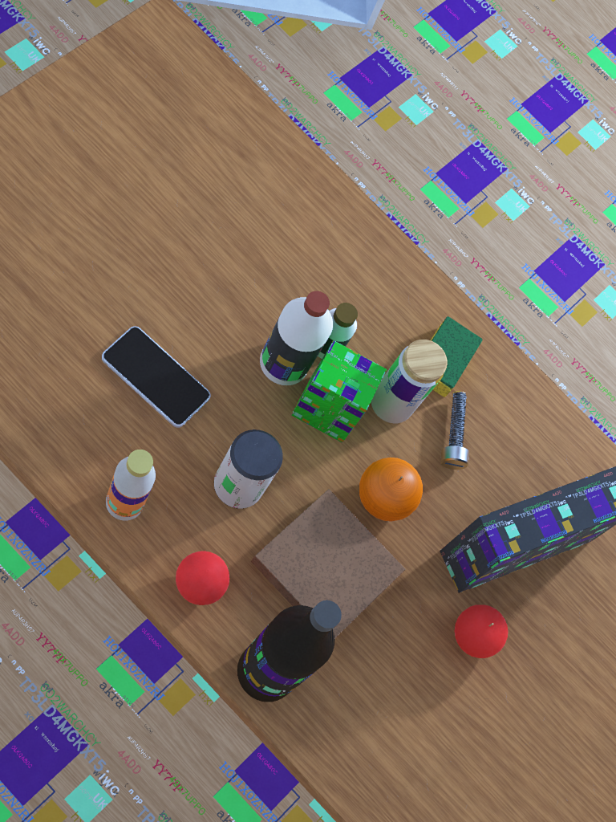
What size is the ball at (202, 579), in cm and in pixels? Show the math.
Physical size ≈ 6.4 cm
Opposite edges: (202, 551), (202, 604)
Size in the image = 604 − 551 = 53 px
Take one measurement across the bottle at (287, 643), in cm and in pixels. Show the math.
Physical size ≈ 7.3 cm
Opposite edges: (268, 624), (314, 671)
Size in the image = √((314 − 268)² + (671 − 624)²) = 66 px
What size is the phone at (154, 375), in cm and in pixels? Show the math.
Physical size ≈ 14.2 cm
Opposite edges: (116, 340), (195, 412)
Size in the image = √((195 − 116)² + (412 − 340)²) = 107 px
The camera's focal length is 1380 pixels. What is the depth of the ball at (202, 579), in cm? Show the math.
Distance from the camera = focal length × physical size ÷ size in the image = 1380 × 6.4 ÷ 53 = 166.6 cm
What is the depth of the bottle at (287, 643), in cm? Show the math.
Distance from the camera = focal length × physical size ÷ size in the image = 1380 × 7.3 ÷ 66 = 152.6 cm
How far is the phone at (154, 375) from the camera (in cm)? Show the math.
Distance from the camera = focal length × physical size ÷ size in the image = 1380 × 14.2 ÷ 107 = 183.1 cm
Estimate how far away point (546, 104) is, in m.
3.07
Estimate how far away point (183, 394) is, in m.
1.82
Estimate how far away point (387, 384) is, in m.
1.81
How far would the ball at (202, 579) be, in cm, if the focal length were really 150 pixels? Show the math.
Distance from the camera = focal length × physical size ÷ size in the image = 150 × 6.4 ÷ 53 = 18.1 cm
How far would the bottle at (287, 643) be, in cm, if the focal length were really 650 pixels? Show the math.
Distance from the camera = focal length × physical size ÷ size in the image = 650 × 7.3 ÷ 66 = 71.9 cm
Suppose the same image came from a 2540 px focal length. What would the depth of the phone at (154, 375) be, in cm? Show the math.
Distance from the camera = focal length × physical size ÷ size in the image = 2540 × 14.2 ÷ 107 = 337.1 cm
